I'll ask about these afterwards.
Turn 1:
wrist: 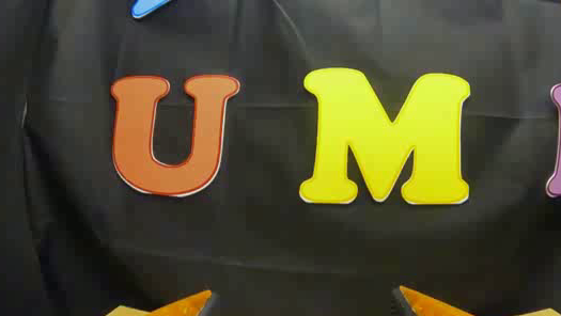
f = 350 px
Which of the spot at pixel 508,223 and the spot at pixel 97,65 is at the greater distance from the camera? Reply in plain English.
Comparing the spot at pixel 508,223 with the spot at pixel 97,65, the object at greater depth is the spot at pixel 97,65.
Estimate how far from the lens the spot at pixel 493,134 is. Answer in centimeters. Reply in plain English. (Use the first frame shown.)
Relative to the camera, the spot at pixel 493,134 sits at a depth of 61.0 centimetres.
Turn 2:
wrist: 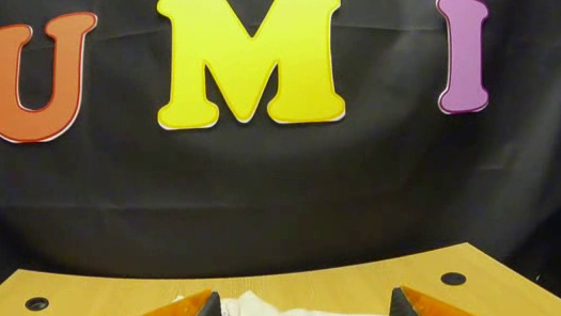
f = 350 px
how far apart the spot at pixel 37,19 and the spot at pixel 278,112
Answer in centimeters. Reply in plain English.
The distance from the spot at pixel 37,19 to the spot at pixel 278,112 is 57.5 centimetres.
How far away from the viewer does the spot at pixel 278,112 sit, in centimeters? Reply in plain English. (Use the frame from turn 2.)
The z-distance from the camera to the spot at pixel 278,112 is 61.3 centimetres.
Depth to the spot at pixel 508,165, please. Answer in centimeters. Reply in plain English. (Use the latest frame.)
The camera depth at the spot at pixel 508,165 is 70.0 centimetres.
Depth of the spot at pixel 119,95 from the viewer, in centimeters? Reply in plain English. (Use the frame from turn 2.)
Along the camera's viewing axis, the spot at pixel 119,95 is 58.1 centimetres out.
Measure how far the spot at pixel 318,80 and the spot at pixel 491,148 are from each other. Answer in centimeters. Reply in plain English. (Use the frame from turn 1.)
The straight-line distance between the spot at pixel 318,80 and the spot at pixel 491,148 is 39.6 centimetres.
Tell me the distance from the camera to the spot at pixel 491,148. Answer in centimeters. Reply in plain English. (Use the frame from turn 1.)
The spot at pixel 491,148 is at a depth of 61.0 centimetres.
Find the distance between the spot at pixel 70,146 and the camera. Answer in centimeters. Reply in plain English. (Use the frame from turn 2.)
In camera coordinates, the spot at pixel 70,146 has a depth of 57.8 centimetres.
